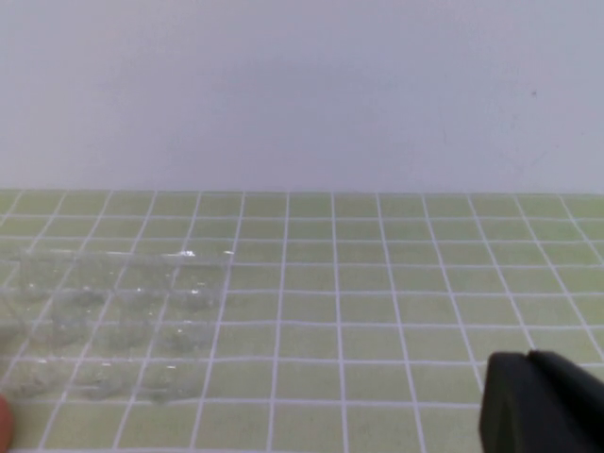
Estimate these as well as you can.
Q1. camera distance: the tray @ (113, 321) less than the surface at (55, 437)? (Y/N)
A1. N

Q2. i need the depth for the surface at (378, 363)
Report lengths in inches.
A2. Looks like 16.5 in.

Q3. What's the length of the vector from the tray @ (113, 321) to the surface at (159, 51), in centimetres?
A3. 25.7 cm or so.

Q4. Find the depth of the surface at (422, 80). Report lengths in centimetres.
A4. That's 55.1 cm.

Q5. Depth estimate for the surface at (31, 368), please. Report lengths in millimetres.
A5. The surface at (31, 368) sits about 409 mm away.

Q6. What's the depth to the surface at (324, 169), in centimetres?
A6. Maybe 60.6 cm.

